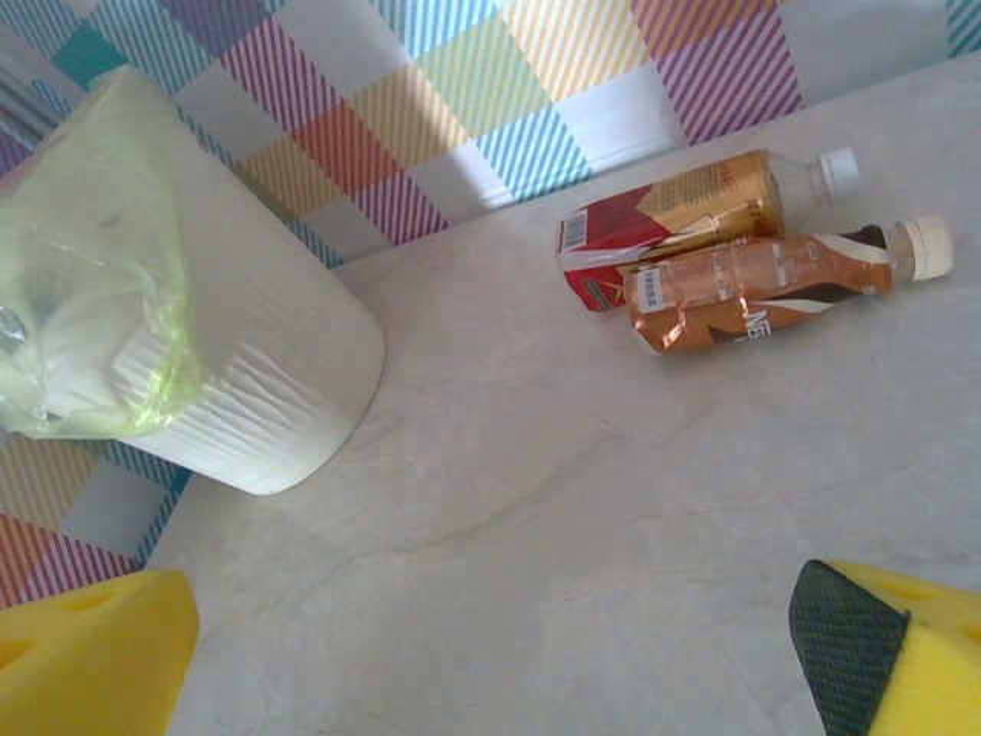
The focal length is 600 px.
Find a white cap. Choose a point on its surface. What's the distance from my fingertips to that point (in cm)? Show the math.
Where the fingertips would meet: pixel (492, 597), depth ~ 9.3 cm
White cap: pixel (928, 233), depth ~ 30.3 cm
Ahead = object depth - fingertip depth = 30.3 - 9.3 = 21.0 cm
Right of the fingertips ~ 22.5 cm
Down from the fingertips ~ -10.4 cm
Distance = sqrt(ahead**2 + right**2 + down**2) = sqrt(21.0**2 + 22.5**2 + (-10.4)**2) = 32.5 cm
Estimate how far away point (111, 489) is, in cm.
68.0
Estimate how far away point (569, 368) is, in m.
0.439
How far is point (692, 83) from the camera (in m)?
0.460
